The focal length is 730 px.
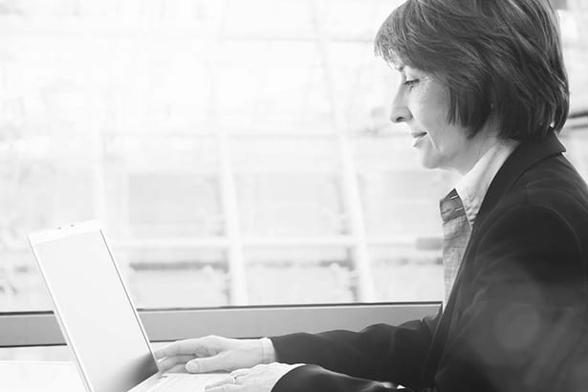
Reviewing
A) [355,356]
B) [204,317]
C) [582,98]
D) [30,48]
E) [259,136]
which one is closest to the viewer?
[355,356]

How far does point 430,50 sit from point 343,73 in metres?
3.73

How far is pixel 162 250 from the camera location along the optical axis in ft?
15.7

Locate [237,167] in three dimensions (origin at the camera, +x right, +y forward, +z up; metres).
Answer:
(-0.38, 4.92, 0.19)

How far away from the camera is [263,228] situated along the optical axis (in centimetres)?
490

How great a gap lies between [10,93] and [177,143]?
3.50ft

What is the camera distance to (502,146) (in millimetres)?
1124

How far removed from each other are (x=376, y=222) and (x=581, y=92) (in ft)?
7.55

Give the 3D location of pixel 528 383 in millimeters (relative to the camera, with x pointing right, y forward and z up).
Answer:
(275, 858, -220)

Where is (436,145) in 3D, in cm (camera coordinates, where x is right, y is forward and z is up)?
(23, 119, 8)

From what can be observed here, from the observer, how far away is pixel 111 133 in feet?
15.1

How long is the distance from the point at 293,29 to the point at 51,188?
71.5 inches

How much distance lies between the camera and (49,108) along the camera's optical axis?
426cm

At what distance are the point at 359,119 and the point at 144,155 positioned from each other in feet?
4.64

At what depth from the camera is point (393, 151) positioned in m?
5.06

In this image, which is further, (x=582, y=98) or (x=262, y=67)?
(x=262, y=67)

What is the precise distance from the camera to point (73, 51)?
165 inches

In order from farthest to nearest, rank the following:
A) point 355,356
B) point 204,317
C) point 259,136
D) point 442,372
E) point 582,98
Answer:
1. point 259,136
2. point 582,98
3. point 204,317
4. point 355,356
5. point 442,372

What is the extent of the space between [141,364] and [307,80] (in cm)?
386

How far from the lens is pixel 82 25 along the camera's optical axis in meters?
4.36

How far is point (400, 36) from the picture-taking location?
45.8 inches

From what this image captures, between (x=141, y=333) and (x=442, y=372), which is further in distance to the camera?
(x=141, y=333)
